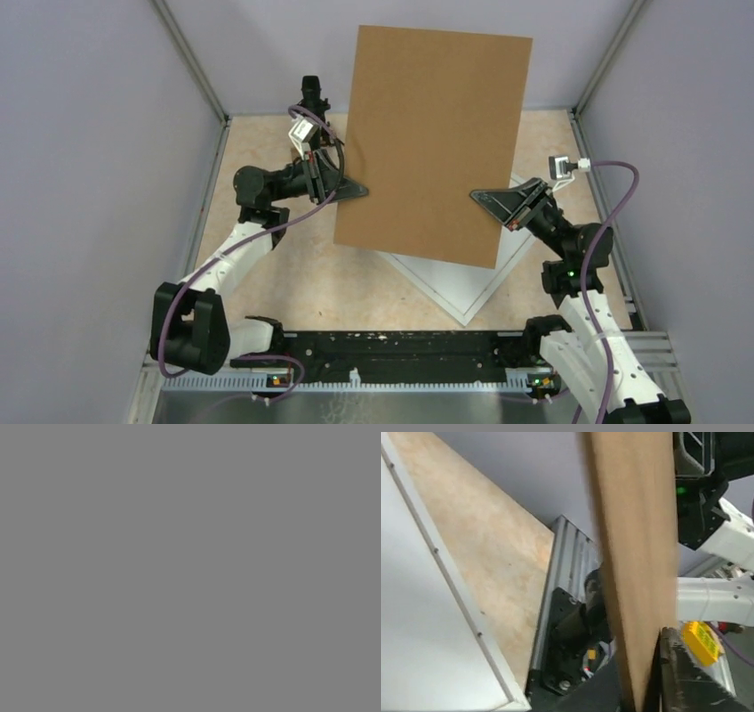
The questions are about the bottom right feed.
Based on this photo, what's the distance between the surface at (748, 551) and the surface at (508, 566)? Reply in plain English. Estimated: 361 mm.
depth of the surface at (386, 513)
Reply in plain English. Around 592 mm.
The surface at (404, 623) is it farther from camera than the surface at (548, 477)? no
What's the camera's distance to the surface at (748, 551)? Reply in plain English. Its depth is about 529 mm.
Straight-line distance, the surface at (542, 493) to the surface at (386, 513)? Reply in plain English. Roughly 357 mm in a straight line.
